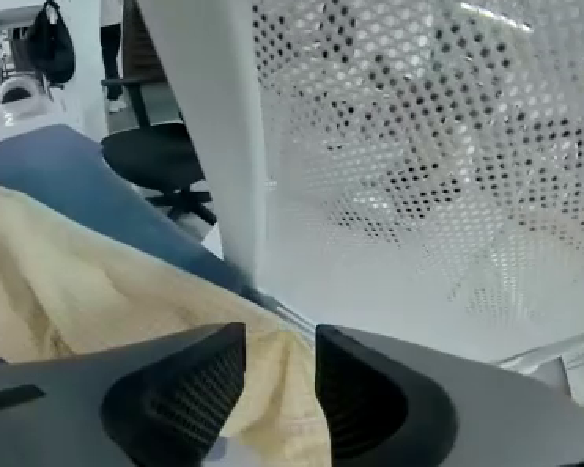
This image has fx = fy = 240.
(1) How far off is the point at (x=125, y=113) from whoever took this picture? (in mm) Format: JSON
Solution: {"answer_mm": 1739}
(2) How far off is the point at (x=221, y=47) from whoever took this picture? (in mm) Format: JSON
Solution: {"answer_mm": 55}
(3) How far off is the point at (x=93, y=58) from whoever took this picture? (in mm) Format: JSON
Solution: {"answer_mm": 790}
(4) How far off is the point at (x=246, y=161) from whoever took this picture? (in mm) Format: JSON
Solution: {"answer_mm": 99}
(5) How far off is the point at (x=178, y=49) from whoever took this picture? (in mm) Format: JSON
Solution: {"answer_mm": 59}
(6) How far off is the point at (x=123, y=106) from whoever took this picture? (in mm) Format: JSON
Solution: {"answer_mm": 1750}
